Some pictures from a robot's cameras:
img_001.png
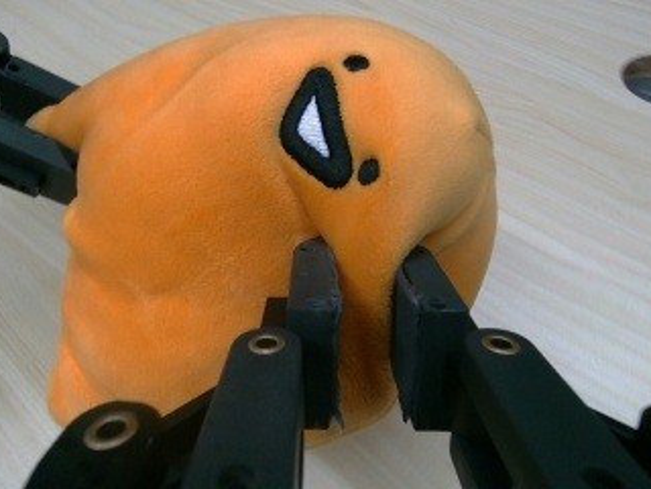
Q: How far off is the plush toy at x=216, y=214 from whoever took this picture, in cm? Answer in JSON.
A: {"value_cm": 9.7}
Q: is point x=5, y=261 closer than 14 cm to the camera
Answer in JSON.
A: {"value": false}
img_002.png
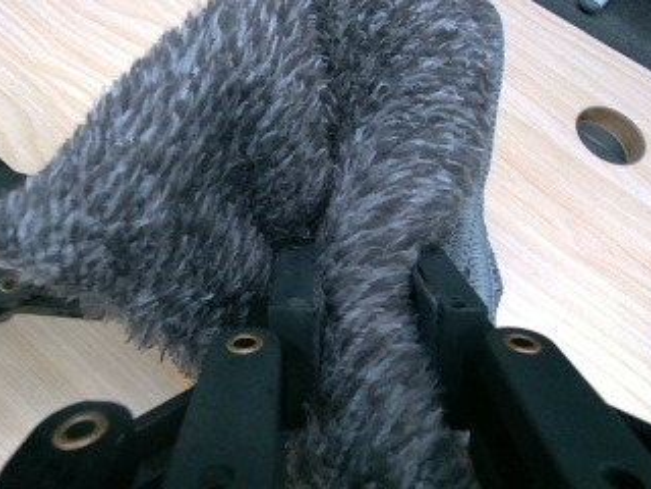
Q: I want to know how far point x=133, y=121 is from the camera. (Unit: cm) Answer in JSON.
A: {"value_cm": 8.8}
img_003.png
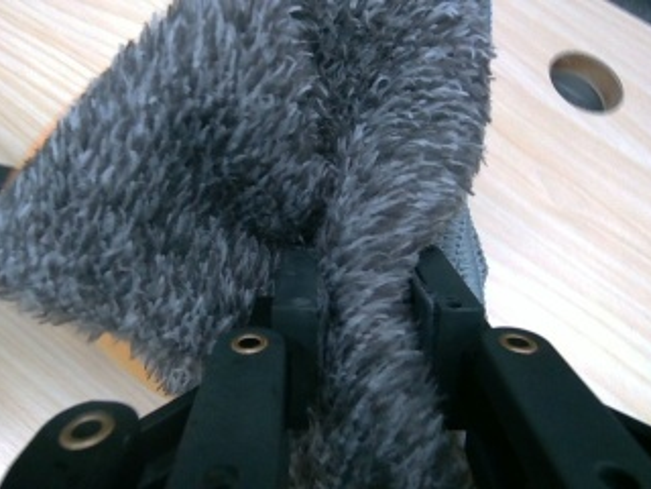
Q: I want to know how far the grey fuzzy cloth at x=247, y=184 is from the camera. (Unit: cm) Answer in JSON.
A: {"value_cm": 9.9}
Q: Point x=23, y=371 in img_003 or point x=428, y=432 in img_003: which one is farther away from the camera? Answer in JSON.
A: {"value": "point x=23, y=371 in img_003"}
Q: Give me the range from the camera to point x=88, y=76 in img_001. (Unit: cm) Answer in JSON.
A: {"value_cm": 33.8}
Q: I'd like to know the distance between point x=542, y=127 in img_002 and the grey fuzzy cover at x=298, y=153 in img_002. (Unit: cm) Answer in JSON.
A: {"value_cm": 25.8}
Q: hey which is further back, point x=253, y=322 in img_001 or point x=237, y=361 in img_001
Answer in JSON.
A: {"value": "point x=253, y=322 in img_001"}
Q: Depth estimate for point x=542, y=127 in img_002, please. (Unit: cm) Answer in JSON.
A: {"value_cm": 30.1}
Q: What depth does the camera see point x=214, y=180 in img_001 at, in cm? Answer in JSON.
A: {"value_cm": 9.5}
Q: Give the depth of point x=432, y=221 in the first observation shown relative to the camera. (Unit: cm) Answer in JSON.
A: {"value_cm": 9.4}
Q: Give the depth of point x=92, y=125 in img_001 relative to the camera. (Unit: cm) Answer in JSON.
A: {"value_cm": 10.9}
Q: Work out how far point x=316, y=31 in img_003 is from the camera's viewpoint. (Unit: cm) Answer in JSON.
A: {"value_cm": 9.4}
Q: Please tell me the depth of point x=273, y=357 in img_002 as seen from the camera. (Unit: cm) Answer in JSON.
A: {"value_cm": 6.8}
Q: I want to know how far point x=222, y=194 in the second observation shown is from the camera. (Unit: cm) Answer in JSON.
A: {"value_cm": 10.0}
